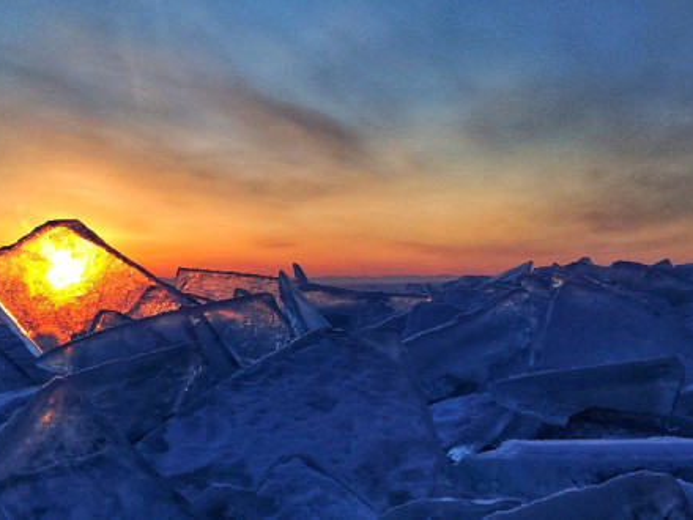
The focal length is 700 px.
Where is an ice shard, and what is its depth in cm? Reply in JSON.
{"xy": [306, 423], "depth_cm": 133.2}
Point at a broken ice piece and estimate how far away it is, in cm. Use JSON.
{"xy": [583, 462], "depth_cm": 116.9}
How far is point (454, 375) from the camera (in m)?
1.76
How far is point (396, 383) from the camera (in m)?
1.43
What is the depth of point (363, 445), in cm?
129.1
